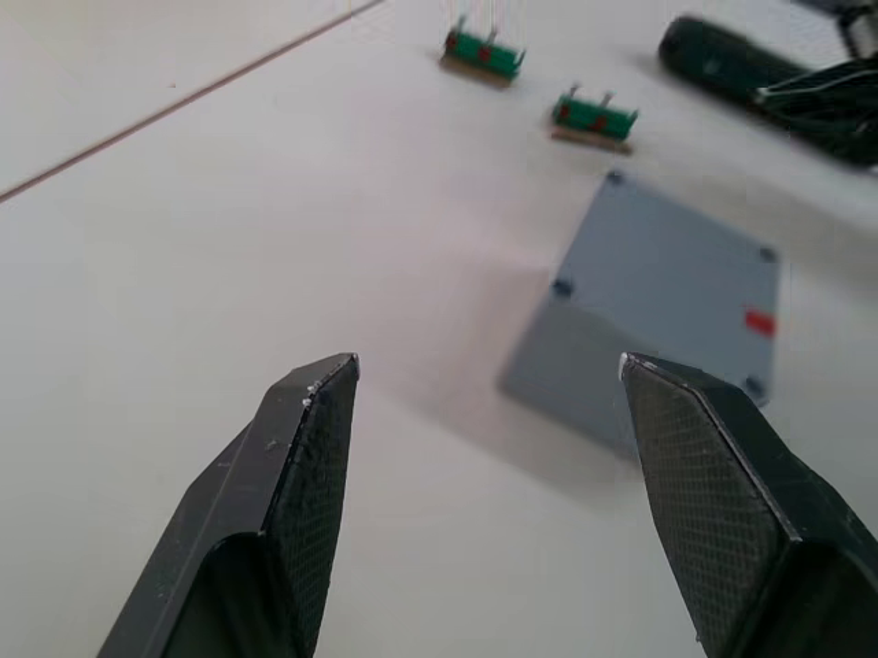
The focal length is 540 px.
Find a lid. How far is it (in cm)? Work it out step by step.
Location: (672, 273)
Edges: (556, 278), (769, 389)
Size in pixels = √((769 − 556)² + (389 − 278)²) = 240 px
True size ≈ 6.9 cm
Depth = focal length × true size / size in pixels = 540 × 6.9 / 240 = 15.5 cm
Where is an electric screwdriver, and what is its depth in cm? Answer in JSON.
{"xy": [722, 70], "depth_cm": 37.2}
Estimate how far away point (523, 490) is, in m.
0.176
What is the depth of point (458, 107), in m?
0.297
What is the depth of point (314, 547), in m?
0.069
